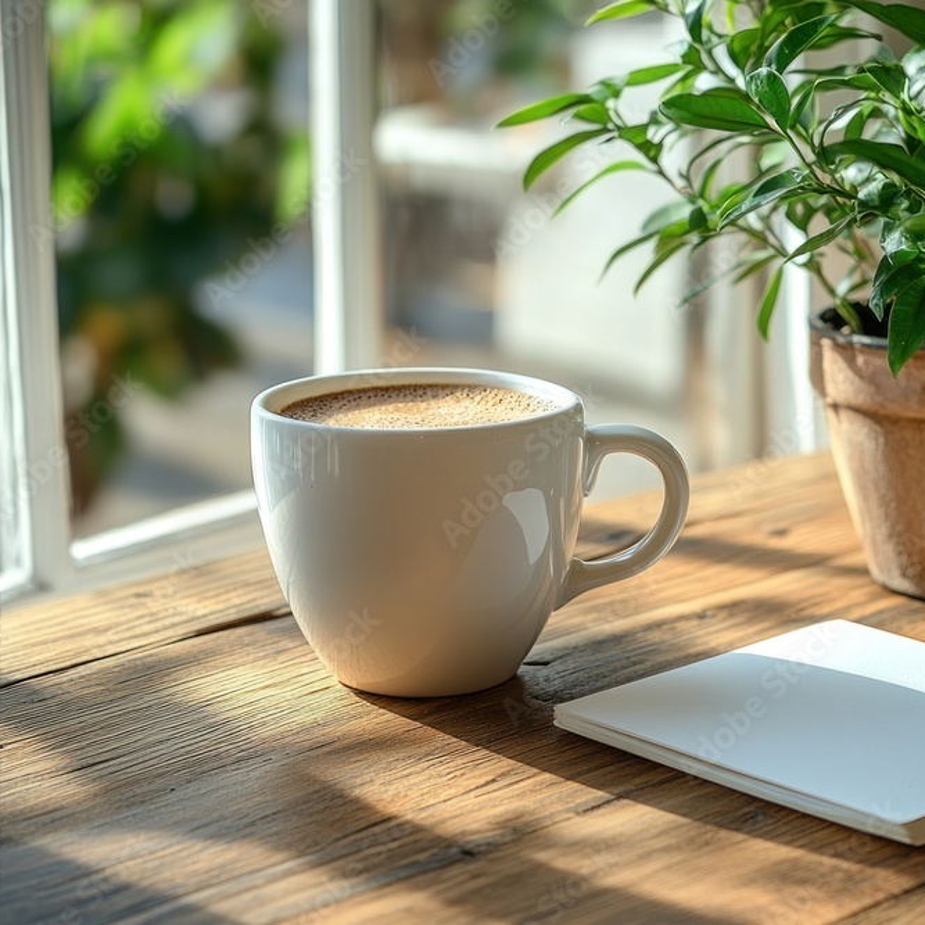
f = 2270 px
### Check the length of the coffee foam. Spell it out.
Three inches

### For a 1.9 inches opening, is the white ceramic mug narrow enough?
No

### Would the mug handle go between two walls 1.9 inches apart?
Yes

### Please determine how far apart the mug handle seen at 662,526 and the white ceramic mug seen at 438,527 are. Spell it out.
Three inches

